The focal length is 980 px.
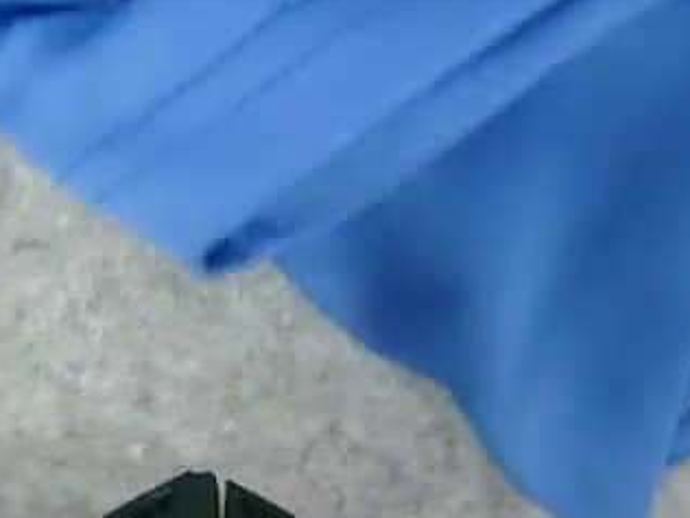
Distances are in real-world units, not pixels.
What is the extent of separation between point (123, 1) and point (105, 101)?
0.01 metres

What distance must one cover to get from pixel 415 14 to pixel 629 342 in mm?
65

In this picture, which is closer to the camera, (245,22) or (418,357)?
(245,22)

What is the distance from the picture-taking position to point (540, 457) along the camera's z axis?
17.1cm

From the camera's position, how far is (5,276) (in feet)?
0.56

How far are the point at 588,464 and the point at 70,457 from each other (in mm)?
95

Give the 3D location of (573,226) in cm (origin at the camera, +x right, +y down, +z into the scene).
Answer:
(3.7, -0.5, 16.3)

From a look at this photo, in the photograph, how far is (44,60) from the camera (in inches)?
5.74

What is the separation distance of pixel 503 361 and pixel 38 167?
0.08 meters

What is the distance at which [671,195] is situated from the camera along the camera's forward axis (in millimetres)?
161

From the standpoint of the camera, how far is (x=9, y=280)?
17.0cm

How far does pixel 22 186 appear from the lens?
16.4 centimetres

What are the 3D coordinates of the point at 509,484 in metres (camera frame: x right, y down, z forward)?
(0.031, 0.043, 0.187)

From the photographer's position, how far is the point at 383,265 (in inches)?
6.62

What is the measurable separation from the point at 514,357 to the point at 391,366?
0.074 feet

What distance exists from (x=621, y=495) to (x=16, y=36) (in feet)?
0.41

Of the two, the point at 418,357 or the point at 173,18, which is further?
the point at 418,357

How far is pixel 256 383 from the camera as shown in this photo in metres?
0.18

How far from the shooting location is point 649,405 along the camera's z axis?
16.6cm

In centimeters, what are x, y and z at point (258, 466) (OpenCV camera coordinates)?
(-1.6, 3.9, 18.4)
